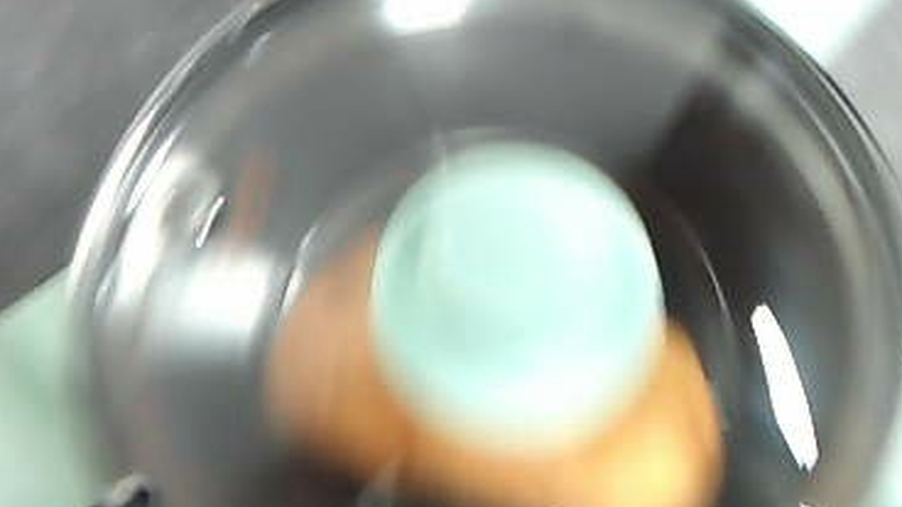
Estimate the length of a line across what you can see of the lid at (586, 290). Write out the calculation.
Real size ≈ 15.1 cm
Endpoints: (99, 399), (896, 222)
Apparent size = √((896 − 99)² + (399 − 222)²) = 816 px
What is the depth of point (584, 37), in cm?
22.4
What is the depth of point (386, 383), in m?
0.22
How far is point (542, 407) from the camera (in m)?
0.18
